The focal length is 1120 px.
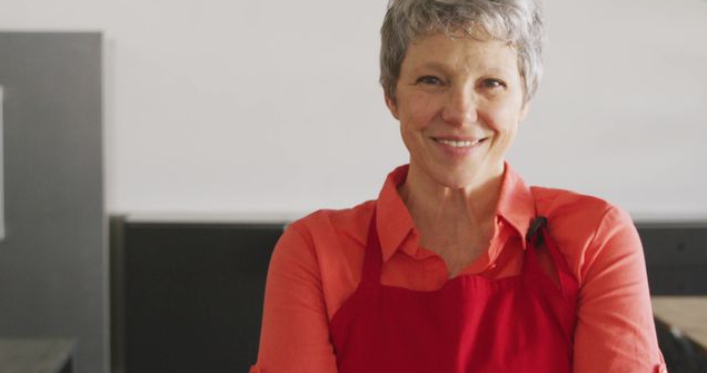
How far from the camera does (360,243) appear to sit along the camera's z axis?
5.70ft

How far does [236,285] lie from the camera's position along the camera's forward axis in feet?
21.8

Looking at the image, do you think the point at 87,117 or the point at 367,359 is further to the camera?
the point at 87,117

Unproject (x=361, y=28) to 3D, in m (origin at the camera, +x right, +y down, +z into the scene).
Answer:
(0.05, -0.99, 7.09)

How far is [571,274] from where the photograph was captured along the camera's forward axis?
1648mm

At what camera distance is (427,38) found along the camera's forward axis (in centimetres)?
162

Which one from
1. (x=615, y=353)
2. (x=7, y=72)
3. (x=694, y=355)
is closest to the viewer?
(x=615, y=353)

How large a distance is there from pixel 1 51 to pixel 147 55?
0.92 metres

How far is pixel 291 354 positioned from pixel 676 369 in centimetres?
318

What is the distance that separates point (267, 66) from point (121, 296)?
5.46ft

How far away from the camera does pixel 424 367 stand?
1618 millimetres

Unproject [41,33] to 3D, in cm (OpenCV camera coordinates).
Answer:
(-174, -85, 649)

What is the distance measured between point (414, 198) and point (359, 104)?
535cm

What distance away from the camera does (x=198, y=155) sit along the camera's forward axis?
713 cm

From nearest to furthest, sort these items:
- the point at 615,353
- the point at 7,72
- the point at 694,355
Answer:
the point at 615,353, the point at 694,355, the point at 7,72

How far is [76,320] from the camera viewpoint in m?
6.62

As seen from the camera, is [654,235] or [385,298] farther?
[654,235]

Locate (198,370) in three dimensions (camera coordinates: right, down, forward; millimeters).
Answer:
(-908, 1079, 6680)

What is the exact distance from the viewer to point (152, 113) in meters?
7.11

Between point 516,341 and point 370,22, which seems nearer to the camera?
point 516,341

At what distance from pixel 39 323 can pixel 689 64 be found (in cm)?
427

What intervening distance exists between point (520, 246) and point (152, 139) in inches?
222

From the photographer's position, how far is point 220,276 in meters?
6.64
